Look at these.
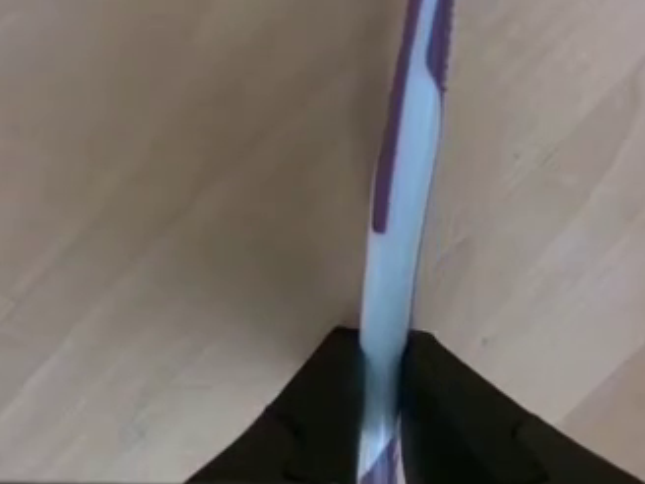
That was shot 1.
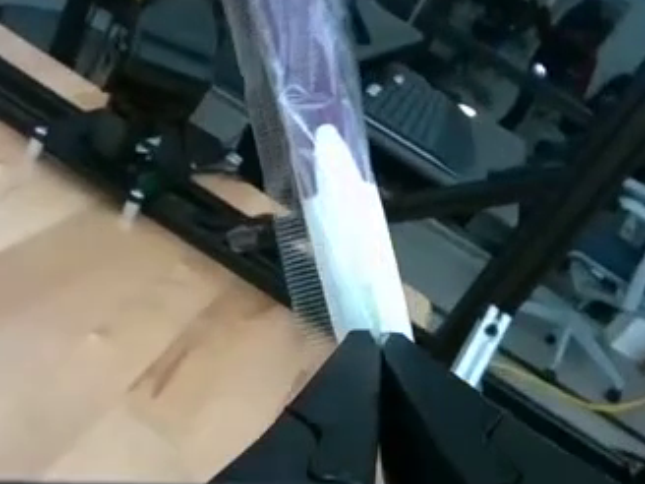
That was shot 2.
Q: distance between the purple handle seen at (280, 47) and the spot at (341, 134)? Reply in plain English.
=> Around 1.9 cm.
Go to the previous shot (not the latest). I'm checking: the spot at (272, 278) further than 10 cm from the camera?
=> nope
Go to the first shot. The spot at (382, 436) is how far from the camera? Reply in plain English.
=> It's 10.0 cm away.
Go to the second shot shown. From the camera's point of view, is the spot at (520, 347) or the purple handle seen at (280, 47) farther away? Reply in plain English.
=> The farther one is the spot at (520, 347).
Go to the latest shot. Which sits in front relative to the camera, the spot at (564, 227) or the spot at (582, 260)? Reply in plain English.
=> I'd say the spot at (564, 227).
